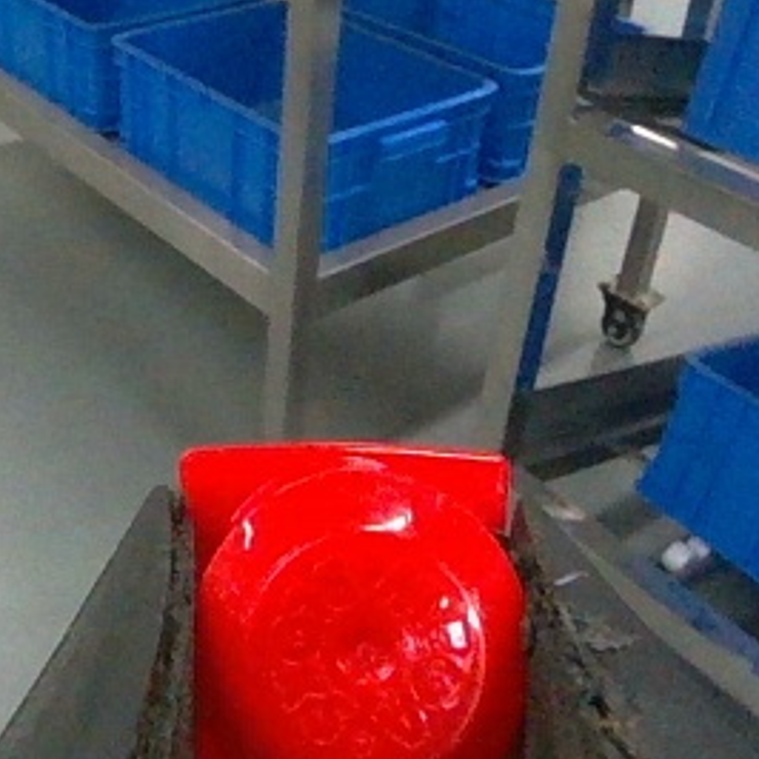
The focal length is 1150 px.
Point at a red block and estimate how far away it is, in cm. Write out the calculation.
Position in the image: (352, 643)
Endpoints: (198, 647), (523, 647)
Size in the image = 523 - 198 = 325 px
Physical size ≈ 2.4 cm
Depth = focal length * physical size / size in the image = 1150 * 2.4 / 325 = 8.5 cm
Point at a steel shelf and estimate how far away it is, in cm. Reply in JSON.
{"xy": [669, 178], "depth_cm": 96.4}
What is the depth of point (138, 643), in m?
0.075
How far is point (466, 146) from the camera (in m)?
1.486
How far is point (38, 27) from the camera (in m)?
1.730
